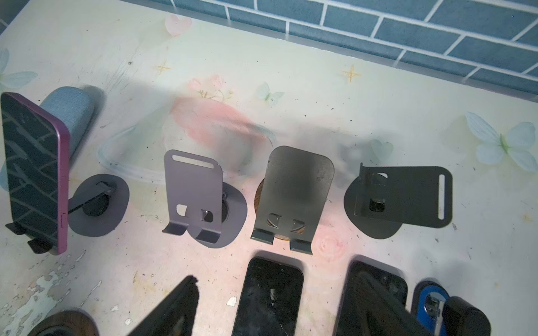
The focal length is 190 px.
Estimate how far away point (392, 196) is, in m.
0.21
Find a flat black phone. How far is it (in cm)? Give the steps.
Location: (268, 297)
Edges: (241, 295), (298, 309)
Size in the image = √((298 - 241)² + (309 - 295)²) = 59 px
Actual size ≈ 7.2 cm
Distance = focal length · actual size / size in the image = 190 · 7.2 / 59 = 23.2 cm
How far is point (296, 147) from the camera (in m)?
0.29
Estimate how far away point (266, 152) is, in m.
0.29
